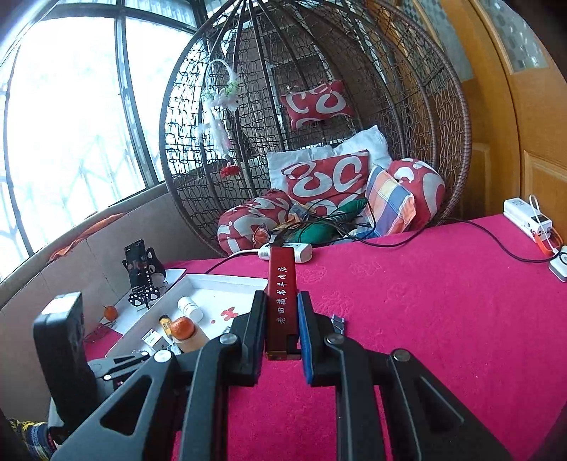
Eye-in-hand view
Input: Which is farther away in this picture, pixel (124, 364) or pixel (395, 90)?
Output: Pixel (395, 90).
Input: Say how far pixel (124, 364) is from pixel (225, 355).
Output: 17.2 centimetres.
Input: From the camera's point of view, is pixel (308, 144) or pixel (109, 187) farther away?
Output: Pixel (308, 144).
Input: Could you tell me how far apart pixel (308, 144) and pixel (395, 90) really are?
Output: 52.5 centimetres.
Input: distance camera pixel (428, 335)
Output: 21.5 centimetres.
Input: Which is the more faraway one, pixel (225, 355) or pixel (328, 313)?
Output: Pixel (328, 313).
